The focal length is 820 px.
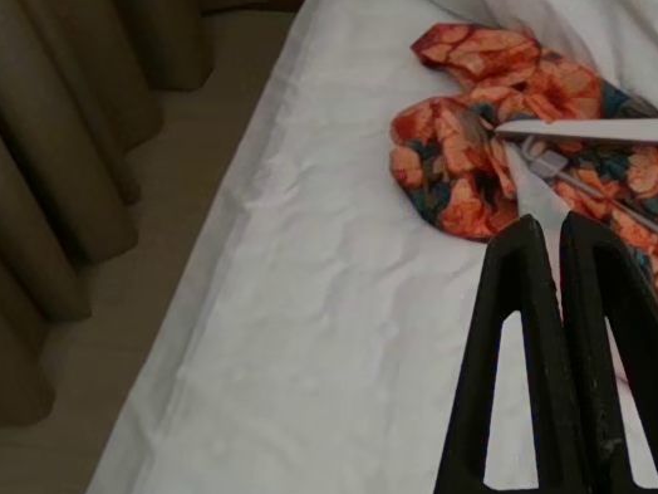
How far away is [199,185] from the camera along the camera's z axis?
184.3 centimetres

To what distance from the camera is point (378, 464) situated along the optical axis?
0.667 meters

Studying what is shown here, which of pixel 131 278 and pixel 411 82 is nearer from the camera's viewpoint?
pixel 411 82

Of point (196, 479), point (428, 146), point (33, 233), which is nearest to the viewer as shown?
point (196, 479)

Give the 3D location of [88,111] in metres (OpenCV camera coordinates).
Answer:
(-0.422, -0.241, 1.566)

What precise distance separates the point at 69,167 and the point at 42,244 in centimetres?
13.8

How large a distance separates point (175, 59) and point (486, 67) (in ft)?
3.574

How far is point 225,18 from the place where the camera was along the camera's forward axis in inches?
89.22

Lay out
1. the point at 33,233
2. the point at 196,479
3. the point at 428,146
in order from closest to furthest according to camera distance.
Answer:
the point at 196,479
the point at 428,146
the point at 33,233

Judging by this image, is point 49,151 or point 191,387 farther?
point 49,151

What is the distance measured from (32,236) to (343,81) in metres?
0.683

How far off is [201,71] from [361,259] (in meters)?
1.278

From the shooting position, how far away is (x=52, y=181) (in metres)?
1.478

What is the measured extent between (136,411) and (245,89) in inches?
55.89

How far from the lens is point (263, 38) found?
219.4cm

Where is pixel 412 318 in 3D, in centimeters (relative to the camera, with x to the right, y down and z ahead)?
(8.0, 6.9, 76.6)

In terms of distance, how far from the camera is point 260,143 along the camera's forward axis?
962mm

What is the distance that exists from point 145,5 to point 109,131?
0.283 meters

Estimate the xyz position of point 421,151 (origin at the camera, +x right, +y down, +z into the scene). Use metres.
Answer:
(0.097, -0.099, 0.847)

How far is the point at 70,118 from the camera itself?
1.453 metres

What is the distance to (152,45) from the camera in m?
1.828

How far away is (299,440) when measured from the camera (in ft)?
2.270

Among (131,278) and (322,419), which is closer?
(322,419)
